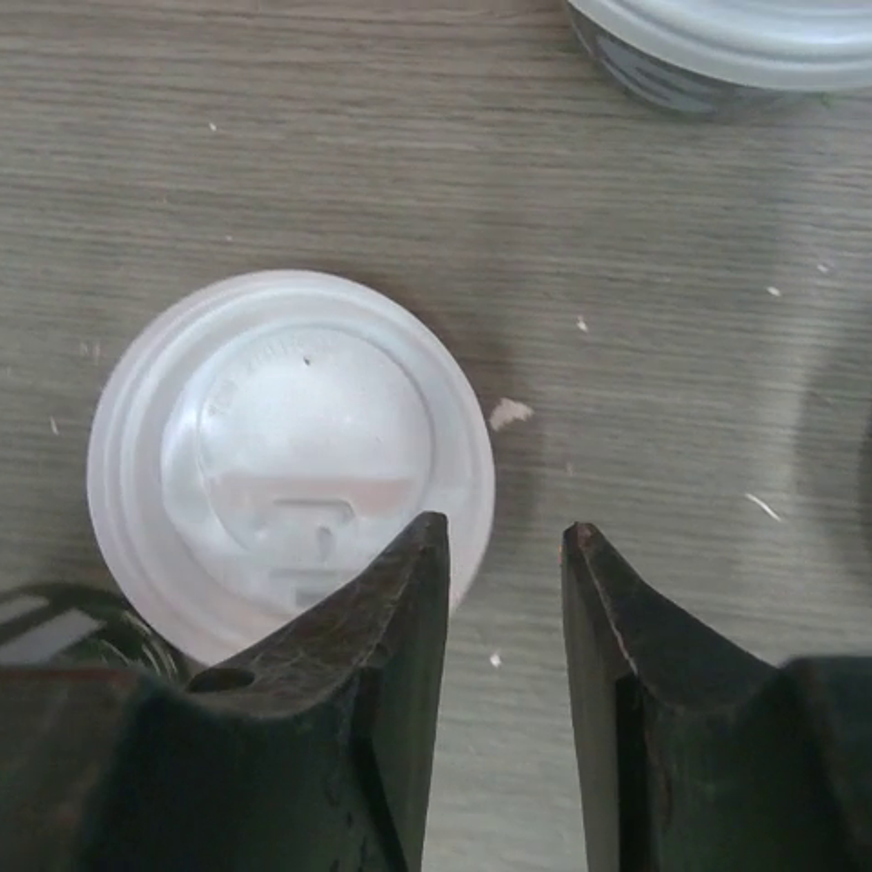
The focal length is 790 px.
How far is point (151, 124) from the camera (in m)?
0.186
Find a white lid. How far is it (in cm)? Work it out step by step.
Pixel: (289, 427)
Edge pixels: (90, 502), (478, 408)
Size in pixels = √((478 − 90)² + (502 − 408)²) = 399 px
Actual size ≈ 9.2 cm
Depth = focal length × actual size / size in pixels = 790 × 9.2 / 399 = 18.2 cm
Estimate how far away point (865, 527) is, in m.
0.188
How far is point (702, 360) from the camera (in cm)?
18.5
